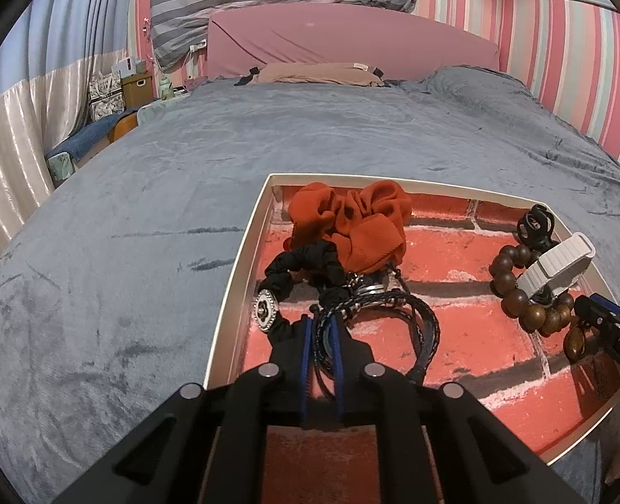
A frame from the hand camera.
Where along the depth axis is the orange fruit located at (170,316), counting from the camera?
Can't see any orange fruit.

Please compute the straight-line distance between the brick-patterned tray located at (235,272) and the spot at pixel (487,386).
16.2cm.

What is the direct line distance between the spot at pixel (200,326) and the bed located at (152,168)?
30.6cm.

